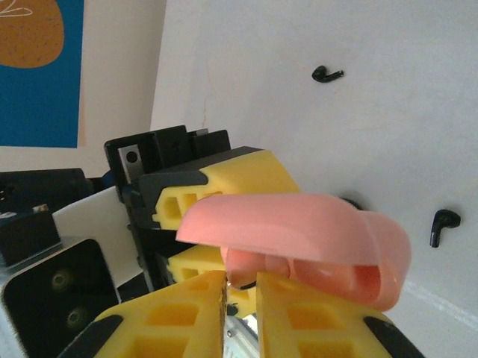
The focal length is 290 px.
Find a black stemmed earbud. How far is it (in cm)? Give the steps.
Position in the image: (321, 75)
Edge pixels: (311, 74), (343, 74)
Apparent span = 343 - 311 = 32 px
True span ~ 3.2 cm
Distance from the camera = focal length * true span / apparent span = 290 * 3.2 / 32 = 29.0 cm
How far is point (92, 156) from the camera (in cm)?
64.5
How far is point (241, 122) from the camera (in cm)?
40.5
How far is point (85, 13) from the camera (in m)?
0.547
